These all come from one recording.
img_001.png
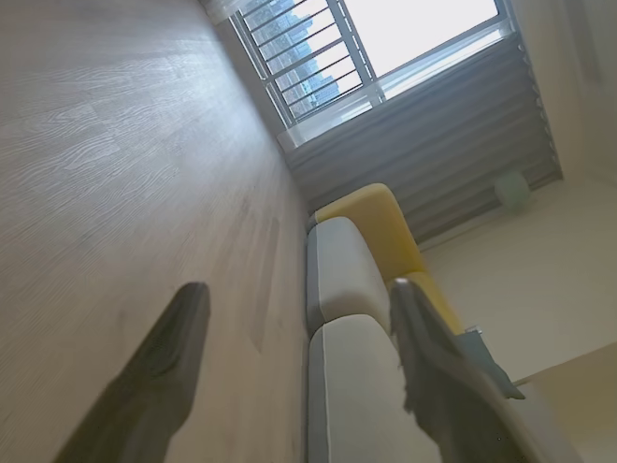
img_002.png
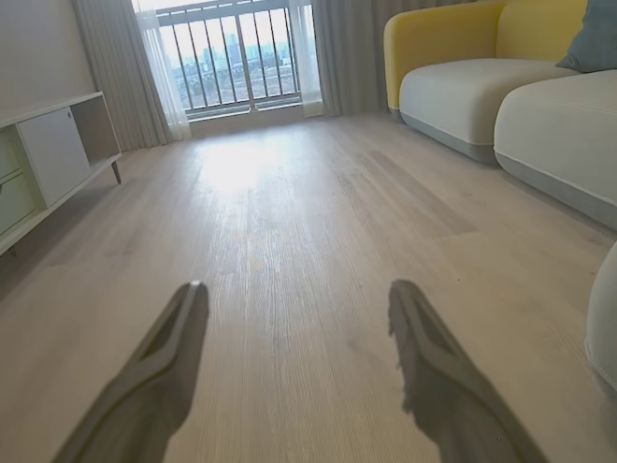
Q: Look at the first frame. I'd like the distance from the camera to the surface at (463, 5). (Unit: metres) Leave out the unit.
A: 3.46
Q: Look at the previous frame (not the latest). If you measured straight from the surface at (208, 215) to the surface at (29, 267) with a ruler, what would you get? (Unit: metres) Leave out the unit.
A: 0.88
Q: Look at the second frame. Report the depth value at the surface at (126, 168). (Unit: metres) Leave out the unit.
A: 2.98
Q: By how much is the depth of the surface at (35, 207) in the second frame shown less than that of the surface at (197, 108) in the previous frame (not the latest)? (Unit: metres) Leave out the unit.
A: 0.46
